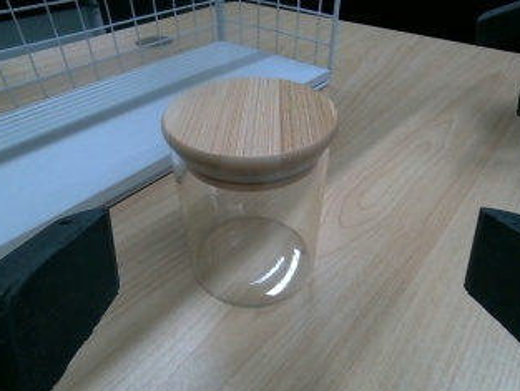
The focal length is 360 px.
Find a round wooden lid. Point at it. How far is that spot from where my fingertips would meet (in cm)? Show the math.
Where the fingertips would meet: at (285, 223), depth ≈ 11.4 cm
Round wooden lid: at (250, 118), depth ≈ 13.3 cm
Ahead = object depth − fingertip depth = 13.3 − 11.4 = 1.9 cm
Right of the fingertips ≈ -1.1 cm
Down from the fingertips ≈ -3.7 cm
Straight-line distance = √(ahead² + right² + down²) = √(1.9² + (-1.1)² + (-3.7)²) = 4.3 cm
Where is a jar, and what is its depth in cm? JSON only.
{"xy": [251, 220], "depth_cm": 13.5}
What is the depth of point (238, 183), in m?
0.122
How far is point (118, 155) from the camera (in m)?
0.243
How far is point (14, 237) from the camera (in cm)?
18.8
